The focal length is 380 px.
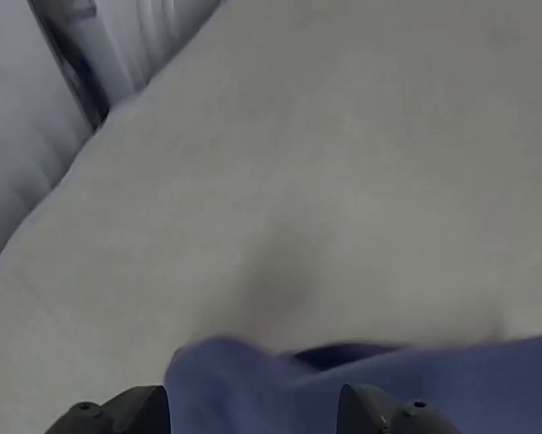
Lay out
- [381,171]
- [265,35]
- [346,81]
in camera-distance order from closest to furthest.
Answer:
[381,171], [346,81], [265,35]

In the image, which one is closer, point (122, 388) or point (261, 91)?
point (122, 388)

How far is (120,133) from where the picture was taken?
0.366 m

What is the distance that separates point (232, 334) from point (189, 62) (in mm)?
359

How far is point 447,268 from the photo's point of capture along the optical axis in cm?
24.1

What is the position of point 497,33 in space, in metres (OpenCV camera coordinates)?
(0.331, -0.265, 0.443)

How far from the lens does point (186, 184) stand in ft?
1.008

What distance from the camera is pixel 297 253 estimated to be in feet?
0.846

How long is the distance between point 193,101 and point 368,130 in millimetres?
187

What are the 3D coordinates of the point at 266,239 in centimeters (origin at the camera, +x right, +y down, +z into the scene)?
(-0.3, 1.6, 26.6)

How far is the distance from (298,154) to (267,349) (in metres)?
0.170

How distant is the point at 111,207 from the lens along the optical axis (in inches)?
11.70

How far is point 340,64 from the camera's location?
0.405 m

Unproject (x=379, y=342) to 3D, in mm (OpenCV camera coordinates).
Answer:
(66, 76, 214)

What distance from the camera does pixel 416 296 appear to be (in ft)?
0.760

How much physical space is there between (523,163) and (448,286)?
0.154 meters

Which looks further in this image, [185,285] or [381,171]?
[381,171]

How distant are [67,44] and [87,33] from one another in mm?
44

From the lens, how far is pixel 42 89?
40.1 cm

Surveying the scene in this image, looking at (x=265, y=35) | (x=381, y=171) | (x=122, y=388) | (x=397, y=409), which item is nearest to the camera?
(x=397, y=409)

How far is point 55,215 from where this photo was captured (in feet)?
0.977

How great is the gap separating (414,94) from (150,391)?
36.3cm

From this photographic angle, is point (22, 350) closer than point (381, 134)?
Yes
